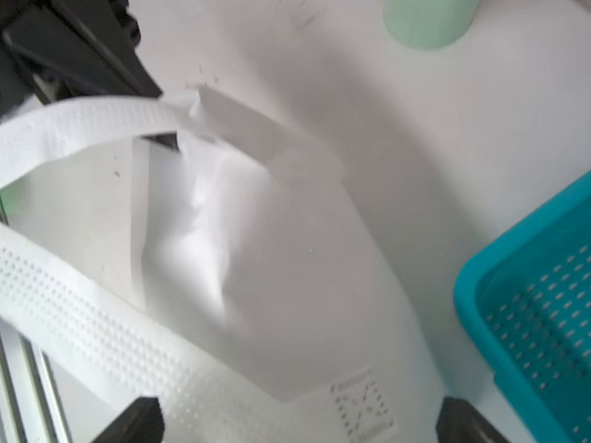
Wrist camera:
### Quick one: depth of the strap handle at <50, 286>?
Roughly 11.1 cm

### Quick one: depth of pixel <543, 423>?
Roughly 21.6 cm

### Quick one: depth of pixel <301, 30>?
Roughly 44.7 cm

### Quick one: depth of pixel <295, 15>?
Roughly 45.5 cm

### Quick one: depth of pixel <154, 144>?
Roughly 18.1 cm

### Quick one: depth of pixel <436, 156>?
Roughly 37.5 cm

